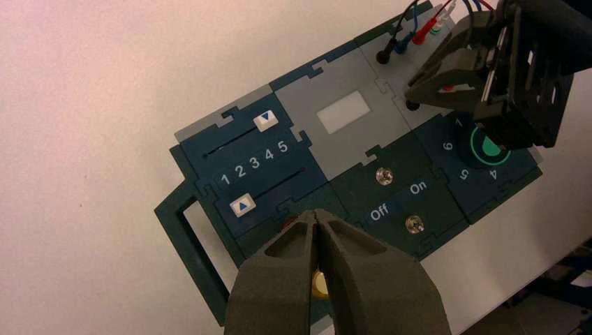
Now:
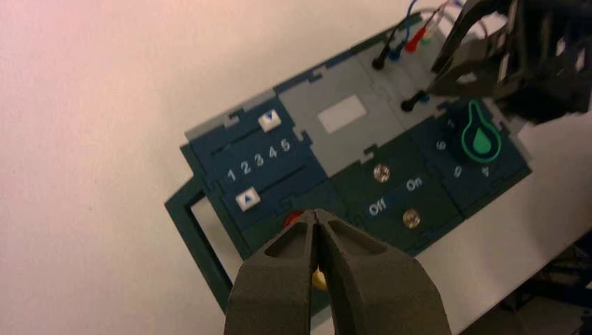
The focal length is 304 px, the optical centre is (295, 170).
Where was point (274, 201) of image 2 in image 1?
[270, 207]
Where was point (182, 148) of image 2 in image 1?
[172, 150]
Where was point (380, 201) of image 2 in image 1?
[382, 206]
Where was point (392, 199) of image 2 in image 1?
[395, 204]
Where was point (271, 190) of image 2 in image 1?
[267, 195]
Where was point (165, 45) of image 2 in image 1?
[154, 31]
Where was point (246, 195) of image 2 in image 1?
[241, 202]
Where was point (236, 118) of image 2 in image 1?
[229, 118]
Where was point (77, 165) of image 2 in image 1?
[63, 162]
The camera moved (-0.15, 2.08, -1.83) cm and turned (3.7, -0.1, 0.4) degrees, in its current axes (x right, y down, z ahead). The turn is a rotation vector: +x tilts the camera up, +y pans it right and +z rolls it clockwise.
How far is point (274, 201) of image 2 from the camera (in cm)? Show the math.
In image 1: (270, 207)
Lens distortion: small
Corrected for the turn = (270, 207) rotated by (-3.7, 0.1, -0.4) degrees = (271, 227)
Disparity in y = 227 − 201 = 26 px
Pixels from centre = 227 − 170 = 57 px
Depth = (focal length × move down − pixels from centre × move ahead) / disparity = (304 × 2.08 − 57 × (-1.83)) / 26 = (632.32 − (-104.31)) / 26 = 736.63 / 26 = 28.3 cm
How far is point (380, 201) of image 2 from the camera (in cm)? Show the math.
In image 1: (382, 206)
Lens distortion: small
Corrected for the turn = (382, 206) rotated by (-3.7, 0.1, -0.4) degrees = (384, 225)
Disparity in y = 225 − 201 = 24 px
Pixels from centre = 225 − 170 = 55 px
Depth = (focal length × move down − pixels from centre × move ahead) / disparity = (304 × 2.08 − 55 × (-1.83)) / 24 = (632.32 − (-100.65)) / 24 = 732.97 / 24 = 30.5 cm
